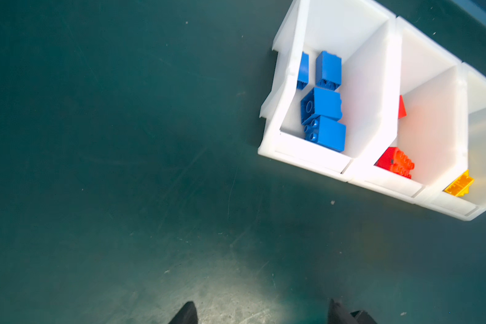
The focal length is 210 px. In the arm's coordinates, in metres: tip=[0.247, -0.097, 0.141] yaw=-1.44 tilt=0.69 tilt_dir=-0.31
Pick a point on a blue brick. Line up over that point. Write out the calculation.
Blue brick: pixel (328, 75)
Where the gripper would land: (218, 253)
Error right in the image ≈ 0.135 m
Error up in the image ≈ 0.211 m
Image right, in the arm's axes = (cos(yaw), sin(yaw)) = (cos(-1.44), sin(-1.44)) = (0.130, -0.991)
Image up, in the arm's axes = (-sin(yaw), cos(yaw)) = (0.991, 0.130)
Move = error right × image right + error up × image up = 0.135 × (0.130, -0.991) + 0.211 × (0.991, 0.130) = (0.227, -0.106) m
Goal = tip + move = (0.247, -0.097) + (0.227, -0.106) = (0.474, -0.203) m
Distance to move = √(0.227² + (-0.106)²) = 0.251 m
Lined up to begin with (within 0.02 m)? 0.251 ≥ 0.02, so no
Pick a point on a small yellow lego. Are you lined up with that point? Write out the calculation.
Small yellow lego: pixel (456, 189)
Where the gripper would land: (218, 253)
Error right in the image ≈ 0.350 m
Error up in the image ≈ 0.075 m
Image right, in the arm's axes = (cos(yaw), sin(yaw)) = (cos(-1.44), sin(-1.44)) = (0.130, -0.991)
Image up, in the arm's axes = (-sin(yaw), cos(yaw)) = (0.991, 0.130)
Move = error right × image right + error up × image up = 0.350 × (0.130, -0.991) + 0.075 × (0.991, 0.130) = (0.120, -0.337) m
Goal = tip + move = (0.247, -0.097) + (0.120, -0.337) = (0.367, -0.434) m
Distance to move = √(0.120² + (-0.337)²) = 0.358 m
Lined up (within 0.02 m)? 0.358 ≥ 0.02, so no
